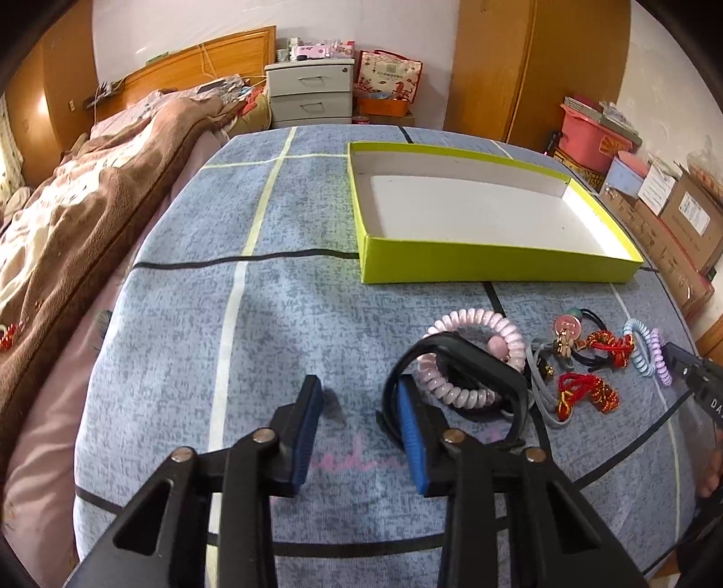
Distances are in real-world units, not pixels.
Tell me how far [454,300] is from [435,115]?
6.098 ft

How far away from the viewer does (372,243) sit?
0.136 m

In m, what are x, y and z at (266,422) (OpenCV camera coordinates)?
(-0.041, 0.049, 0.112)

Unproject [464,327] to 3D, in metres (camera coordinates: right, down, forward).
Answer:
(0.060, 0.009, 0.147)

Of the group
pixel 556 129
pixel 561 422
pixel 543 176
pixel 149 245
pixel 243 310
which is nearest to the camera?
pixel 561 422

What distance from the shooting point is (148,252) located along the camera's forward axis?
171 mm

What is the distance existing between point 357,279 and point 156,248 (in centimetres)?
16.3

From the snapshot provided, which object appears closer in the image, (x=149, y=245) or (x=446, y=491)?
(x=446, y=491)

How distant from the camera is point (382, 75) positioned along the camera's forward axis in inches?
43.74

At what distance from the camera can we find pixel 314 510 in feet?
0.298

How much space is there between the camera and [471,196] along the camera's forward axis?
0.231m

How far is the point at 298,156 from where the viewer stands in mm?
271

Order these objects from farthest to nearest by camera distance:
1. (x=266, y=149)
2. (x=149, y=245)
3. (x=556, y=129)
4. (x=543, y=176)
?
(x=556, y=129) > (x=266, y=149) > (x=543, y=176) > (x=149, y=245)

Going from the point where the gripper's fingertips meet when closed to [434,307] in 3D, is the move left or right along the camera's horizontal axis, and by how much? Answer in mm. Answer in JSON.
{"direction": "right", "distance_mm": 44}

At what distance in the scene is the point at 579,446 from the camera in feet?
0.331

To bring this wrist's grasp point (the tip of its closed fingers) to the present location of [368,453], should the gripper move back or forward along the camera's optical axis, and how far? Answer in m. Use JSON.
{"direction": "back", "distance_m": 0.022}

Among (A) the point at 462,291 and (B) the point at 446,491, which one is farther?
(A) the point at 462,291

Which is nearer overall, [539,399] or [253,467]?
[253,467]

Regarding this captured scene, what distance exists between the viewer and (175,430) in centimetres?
10.4

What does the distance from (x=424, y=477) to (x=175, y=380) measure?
0.125 meters

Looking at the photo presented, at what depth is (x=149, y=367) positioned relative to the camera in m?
0.120

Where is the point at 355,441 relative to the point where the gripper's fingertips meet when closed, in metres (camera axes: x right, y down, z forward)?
(-0.001, 0.022, -0.019)

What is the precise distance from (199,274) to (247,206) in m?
0.080

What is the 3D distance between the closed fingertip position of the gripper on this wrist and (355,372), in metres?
0.005

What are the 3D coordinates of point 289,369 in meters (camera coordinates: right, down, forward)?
(-0.033, 0.028, 0.129)

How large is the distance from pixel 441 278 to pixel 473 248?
28 mm

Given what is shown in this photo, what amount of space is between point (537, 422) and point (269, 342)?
0.145 meters
